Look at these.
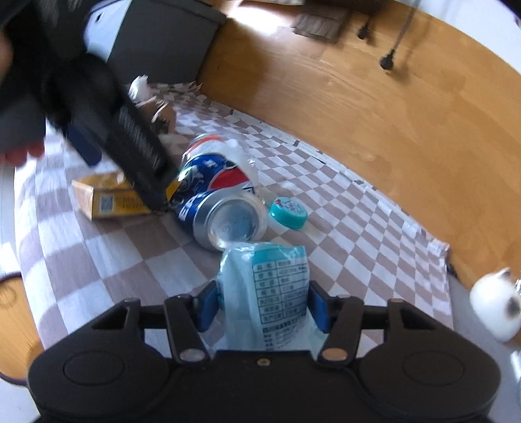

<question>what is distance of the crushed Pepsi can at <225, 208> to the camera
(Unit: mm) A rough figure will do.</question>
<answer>191 millimetres</answer>
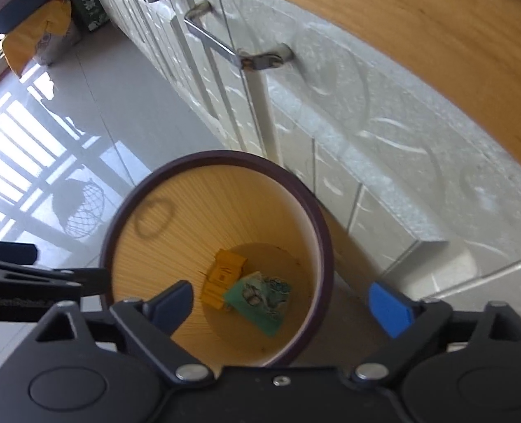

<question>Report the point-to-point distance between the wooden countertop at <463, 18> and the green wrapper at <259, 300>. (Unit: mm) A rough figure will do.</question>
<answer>457 millimetres</answer>
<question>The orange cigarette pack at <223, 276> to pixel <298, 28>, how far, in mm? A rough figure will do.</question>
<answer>437 millimetres</answer>
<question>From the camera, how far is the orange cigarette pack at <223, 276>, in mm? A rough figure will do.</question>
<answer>510 millimetres</answer>
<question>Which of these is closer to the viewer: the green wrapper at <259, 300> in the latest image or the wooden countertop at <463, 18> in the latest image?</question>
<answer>the wooden countertop</answer>
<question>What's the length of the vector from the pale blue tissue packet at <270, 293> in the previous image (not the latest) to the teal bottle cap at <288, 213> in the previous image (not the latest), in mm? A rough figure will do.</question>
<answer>192 millimetres</answer>
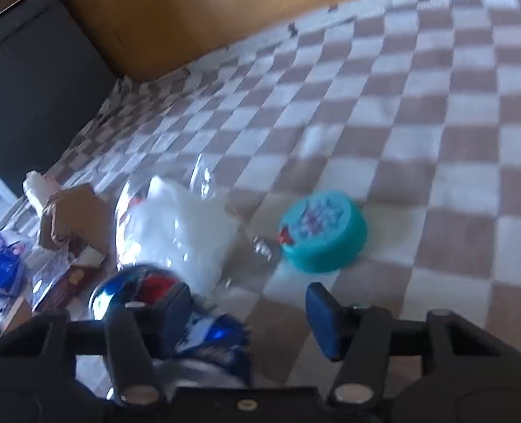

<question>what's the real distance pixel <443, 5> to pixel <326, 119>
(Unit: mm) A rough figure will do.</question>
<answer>207 millimetres</answer>
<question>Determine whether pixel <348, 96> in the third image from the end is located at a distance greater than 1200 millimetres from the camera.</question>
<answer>no</answer>
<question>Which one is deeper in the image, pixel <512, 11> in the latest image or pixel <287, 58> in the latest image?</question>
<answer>pixel <287, 58> in the latest image</answer>
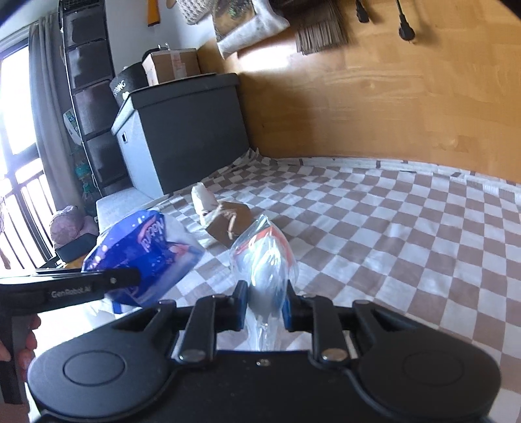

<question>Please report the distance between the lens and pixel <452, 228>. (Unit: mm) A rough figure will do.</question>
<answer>290 millimetres</answer>
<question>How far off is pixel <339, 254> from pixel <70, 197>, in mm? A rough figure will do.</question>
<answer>1914 millimetres</answer>
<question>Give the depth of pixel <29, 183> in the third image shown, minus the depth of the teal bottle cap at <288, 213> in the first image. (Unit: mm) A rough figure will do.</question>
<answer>124 millimetres</answer>
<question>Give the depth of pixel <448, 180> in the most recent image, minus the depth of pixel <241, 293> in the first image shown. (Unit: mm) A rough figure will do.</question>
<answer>277 millimetres</answer>
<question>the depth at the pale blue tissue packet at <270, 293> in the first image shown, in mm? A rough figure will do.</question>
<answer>109 millimetres</answer>
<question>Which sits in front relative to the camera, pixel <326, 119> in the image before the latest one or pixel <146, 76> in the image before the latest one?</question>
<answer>pixel <326, 119> in the image before the latest one</answer>
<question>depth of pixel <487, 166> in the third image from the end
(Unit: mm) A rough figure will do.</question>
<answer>85 millimetres</answer>
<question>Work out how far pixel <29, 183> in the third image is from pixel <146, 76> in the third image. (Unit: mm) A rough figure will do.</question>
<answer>397 millimetres</answer>
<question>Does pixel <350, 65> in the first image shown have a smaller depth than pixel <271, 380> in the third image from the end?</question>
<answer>no</answer>
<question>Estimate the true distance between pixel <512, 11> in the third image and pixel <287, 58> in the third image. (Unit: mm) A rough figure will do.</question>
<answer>279 millimetres</answer>
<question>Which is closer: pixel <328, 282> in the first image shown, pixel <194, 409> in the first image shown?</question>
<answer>pixel <194, 409> in the first image shown</answer>
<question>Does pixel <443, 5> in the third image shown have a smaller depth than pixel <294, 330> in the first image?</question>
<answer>no</answer>
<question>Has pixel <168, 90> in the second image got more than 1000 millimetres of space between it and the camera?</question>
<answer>no</answer>
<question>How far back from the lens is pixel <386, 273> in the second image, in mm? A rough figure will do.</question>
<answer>259 millimetres</answer>
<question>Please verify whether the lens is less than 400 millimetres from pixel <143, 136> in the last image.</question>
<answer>no</answer>
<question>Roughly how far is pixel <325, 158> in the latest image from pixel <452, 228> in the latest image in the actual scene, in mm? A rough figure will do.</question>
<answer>410 millimetres</answer>
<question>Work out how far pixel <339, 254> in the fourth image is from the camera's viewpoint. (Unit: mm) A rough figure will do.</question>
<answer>314 millimetres</answer>
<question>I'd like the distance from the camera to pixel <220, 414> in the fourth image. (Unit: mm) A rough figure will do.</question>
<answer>37 millimetres</answer>
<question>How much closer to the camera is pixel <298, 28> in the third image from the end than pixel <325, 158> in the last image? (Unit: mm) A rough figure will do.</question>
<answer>504 millimetres</answer>
